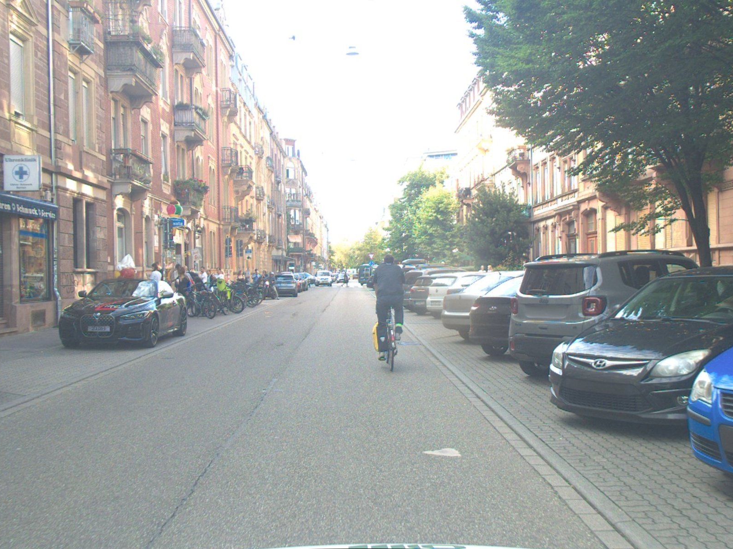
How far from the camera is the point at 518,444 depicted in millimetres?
6829

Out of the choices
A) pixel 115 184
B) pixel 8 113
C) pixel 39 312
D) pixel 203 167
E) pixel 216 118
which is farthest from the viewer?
pixel 216 118

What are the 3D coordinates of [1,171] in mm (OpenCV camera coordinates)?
(-8479, -2292, 17196)

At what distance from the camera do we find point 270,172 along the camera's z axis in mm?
72946

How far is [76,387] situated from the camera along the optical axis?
10020mm

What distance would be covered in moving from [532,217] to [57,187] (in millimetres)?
33849

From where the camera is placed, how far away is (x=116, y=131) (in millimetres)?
26433

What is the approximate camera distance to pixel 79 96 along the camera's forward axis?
22.2m

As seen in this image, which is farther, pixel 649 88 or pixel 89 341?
pixel 89 341

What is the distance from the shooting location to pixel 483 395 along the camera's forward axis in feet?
31.1

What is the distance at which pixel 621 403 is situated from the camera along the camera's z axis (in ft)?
22.2

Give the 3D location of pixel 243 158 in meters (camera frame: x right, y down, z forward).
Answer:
(-9.49, -8.57, 57.35)

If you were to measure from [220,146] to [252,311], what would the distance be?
18.4 m

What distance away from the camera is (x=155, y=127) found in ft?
103

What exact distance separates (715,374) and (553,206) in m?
39.4

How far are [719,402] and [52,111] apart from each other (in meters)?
19.3

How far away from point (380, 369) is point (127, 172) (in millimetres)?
16812

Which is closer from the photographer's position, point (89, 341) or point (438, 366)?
point (438, 366)

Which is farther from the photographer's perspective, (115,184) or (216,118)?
(216,118)

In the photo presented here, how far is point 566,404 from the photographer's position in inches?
283

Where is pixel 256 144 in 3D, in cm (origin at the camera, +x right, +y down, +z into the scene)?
(-965, -1089, 6507)

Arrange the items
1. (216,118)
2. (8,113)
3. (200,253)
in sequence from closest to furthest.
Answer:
(8,113) < (200,253) < (216,118)

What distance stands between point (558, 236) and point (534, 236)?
2.63 meters
